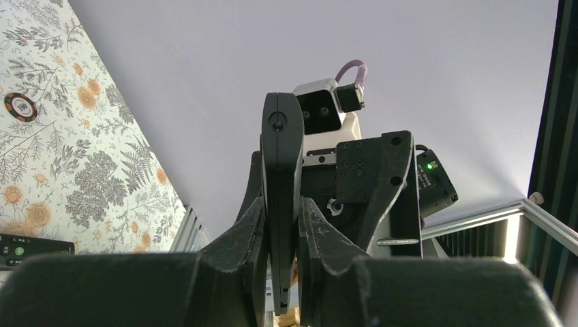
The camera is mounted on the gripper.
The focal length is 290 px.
For the spot at pixel (503, 78) and the spot at pixel (503, 307), how much farther from the camera is the first? Report lengths in inches. Answer in a sentence.
From the camera, the spot at pixel (503, 78) is more distant than the spot at pixel (503, 307) by 25.4 inches.
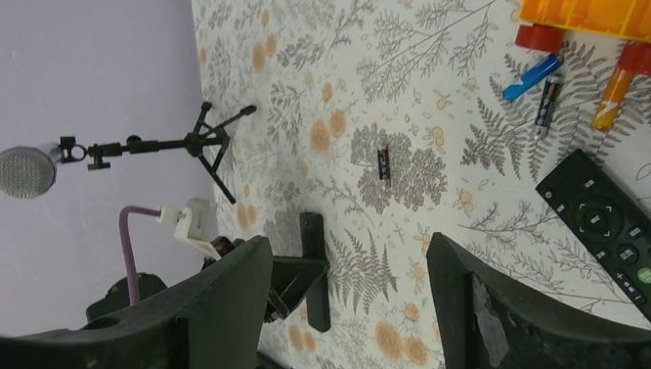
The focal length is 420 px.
For the spot at pixel (314, 296) and the spot at pixel (510, 103), how much farther from the camera is the first? Report lengths in inches. Answer in a sentence.
From the camera, the spot at pixel (314, 296) is more distant than the spot at pixel (510, 103) by 9.4 inches.
